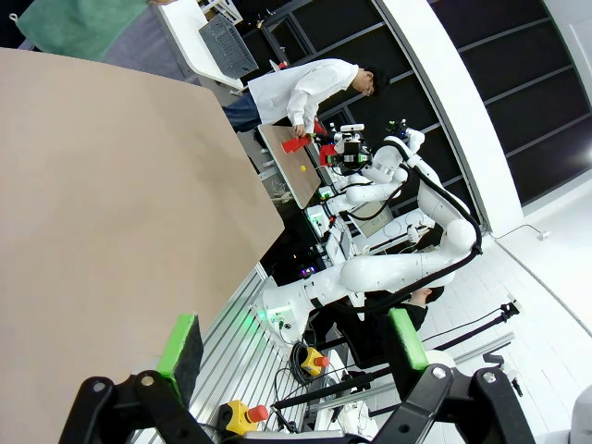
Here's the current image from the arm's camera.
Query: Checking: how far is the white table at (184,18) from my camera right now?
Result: 1240 millimeters
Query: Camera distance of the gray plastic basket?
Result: 1354 millimeters
